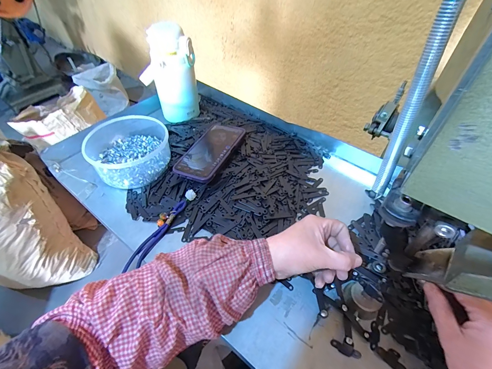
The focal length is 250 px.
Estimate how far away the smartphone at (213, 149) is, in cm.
50.7
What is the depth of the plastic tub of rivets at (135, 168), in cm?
51.4
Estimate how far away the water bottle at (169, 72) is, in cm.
55.1
